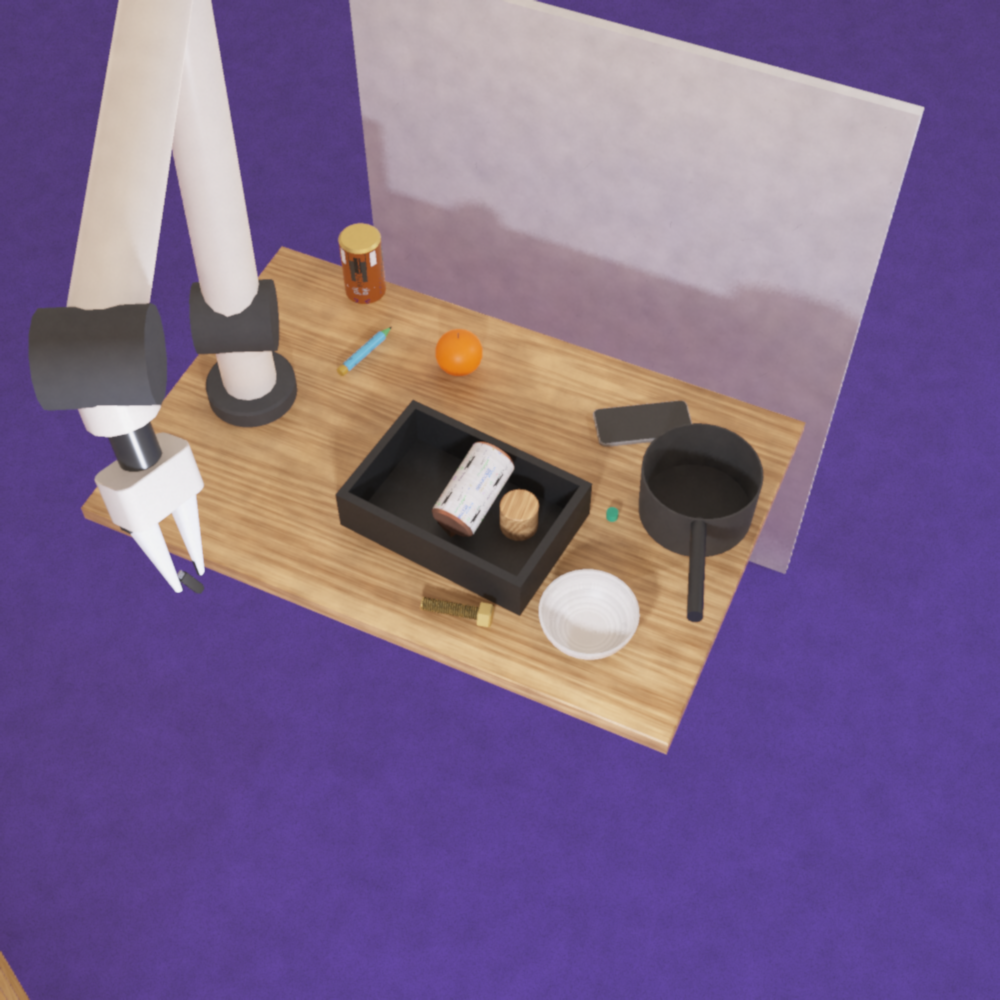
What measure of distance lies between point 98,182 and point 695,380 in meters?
1.430

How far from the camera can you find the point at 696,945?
2553 mm

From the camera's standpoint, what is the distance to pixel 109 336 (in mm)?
1380

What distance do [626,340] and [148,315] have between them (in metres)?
1.390

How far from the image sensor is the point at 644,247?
2452 mm

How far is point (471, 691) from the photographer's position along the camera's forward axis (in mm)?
2853

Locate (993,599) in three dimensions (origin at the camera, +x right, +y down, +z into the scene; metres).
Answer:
(1.037, 0.209, 2.972)

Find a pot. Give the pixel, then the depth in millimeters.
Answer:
(700, 488), 2065 millimeters

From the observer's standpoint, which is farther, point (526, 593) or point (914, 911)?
point (914, 911)

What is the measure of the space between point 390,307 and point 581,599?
62.8cm

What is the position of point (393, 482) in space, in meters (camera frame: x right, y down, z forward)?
(-0.156, -0.026, 2.076)

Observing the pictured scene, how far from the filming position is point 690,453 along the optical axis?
2.070m

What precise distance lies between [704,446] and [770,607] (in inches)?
39.17

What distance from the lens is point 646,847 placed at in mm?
2661

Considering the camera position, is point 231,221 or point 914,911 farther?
point 914,911

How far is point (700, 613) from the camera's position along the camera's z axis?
180.5 cm

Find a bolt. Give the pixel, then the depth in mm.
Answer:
[460,610], 1925 mm

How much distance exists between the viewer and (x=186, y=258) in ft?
11.699

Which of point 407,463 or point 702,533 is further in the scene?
point 407,463
